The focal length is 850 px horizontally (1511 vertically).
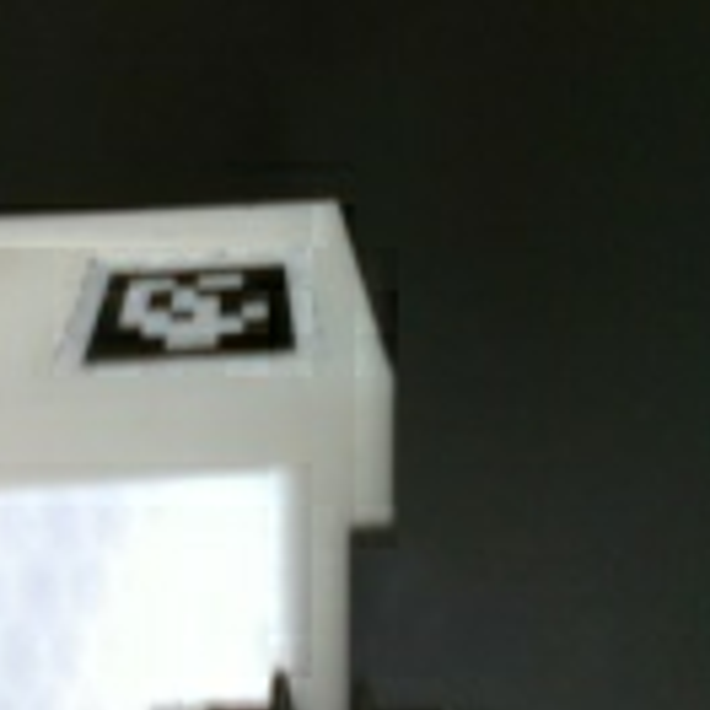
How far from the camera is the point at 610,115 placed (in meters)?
0.15

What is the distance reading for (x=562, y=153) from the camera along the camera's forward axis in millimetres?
153

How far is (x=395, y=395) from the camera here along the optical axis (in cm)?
15.5

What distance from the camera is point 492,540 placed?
0.16 meters

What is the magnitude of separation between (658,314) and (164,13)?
92mm

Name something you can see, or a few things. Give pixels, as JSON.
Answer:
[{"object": "tag", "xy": [190, 309]}]

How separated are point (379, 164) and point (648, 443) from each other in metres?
0.06

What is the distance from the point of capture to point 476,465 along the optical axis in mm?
157

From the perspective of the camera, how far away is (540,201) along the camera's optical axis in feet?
0.50

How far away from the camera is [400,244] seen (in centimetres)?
15.3

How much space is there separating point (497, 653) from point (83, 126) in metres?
0.09

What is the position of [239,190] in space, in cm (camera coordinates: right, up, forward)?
(-2.1, 1.6, 15.0)

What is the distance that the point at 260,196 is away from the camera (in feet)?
0.49

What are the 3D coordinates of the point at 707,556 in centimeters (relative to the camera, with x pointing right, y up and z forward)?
(6.3, -2.0, 16.1)
